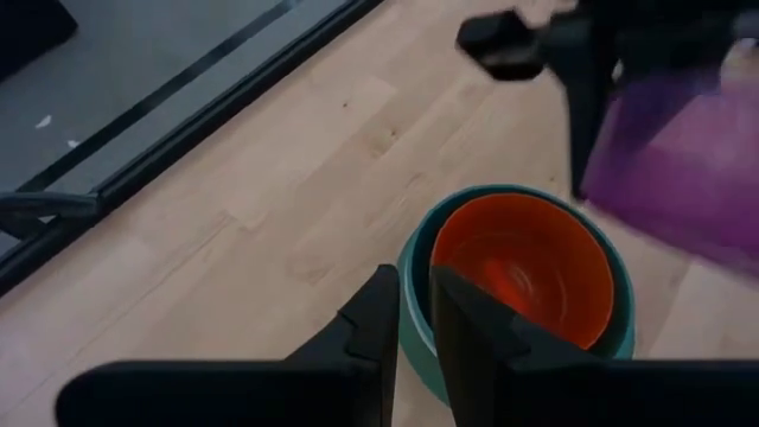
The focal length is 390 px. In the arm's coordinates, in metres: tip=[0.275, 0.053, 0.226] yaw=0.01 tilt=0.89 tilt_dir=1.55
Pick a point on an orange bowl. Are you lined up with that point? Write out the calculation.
Orange bowl: at (515, 243)
Spot straight below the gripper: (386, 388)
Offset right in the picture ≈ 0.098 m
Offset up in the picture ≈ 0.094 m
Picture right, in the arm's axes = (cos(yaw), sin(yaw)) = (cos(0.01), sin(0.01)) = (1.000, 0.010)
Picture up, in the arm's axes = (-sin(yaw), cos(yaw)) = (-0.010, 1.000)
Move = offset right × picture right + offset up × picture up = 0.098 × (1.000, 0.010) + 0.094 × (-0.010, 1.000) = (0.097, 0.095) m
Goal = tip + move = (0.275, 0.053) + (0.097, 0.095) = (0.372, 0.148) m
Distance to move = √(0.097² + 0.095²) = 0.136 m
Lined up (within 0.02 m)? 0.136 ≥ 0.02, so no
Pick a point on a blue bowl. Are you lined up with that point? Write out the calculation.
Blue bowl: at (614, 345)
Spot straight below the gripper: (386, 388)
Offset right in the picture ≈ 0.140 m
Offset up in the picture ≈ 0.012 m
Picture right, in the arm's axes = (cos(yaw), sin(yaw)) = (cos(0.01), sin(0.01)) = (1.000, 0.010)
Picture up, in the arm's axes = (-sin(yaw), cos(yaw)) = (-0.010, 1.000)
Move = offset right × picture right + offset up × picture up = 0.140 × (1.000, 0.010) + 0.012 × (-0.010, 1.000) = (0.140, 0.013) m
Goal = tip + move = (0.275, 0.053) + (0.140, 0.013) = (0.415, 0.066) m
Distance to move = √(0.140² + 0.013²) = 0.141 m
Lined up (within 0.02 m)? 0.141 ≥ 0.02, so no
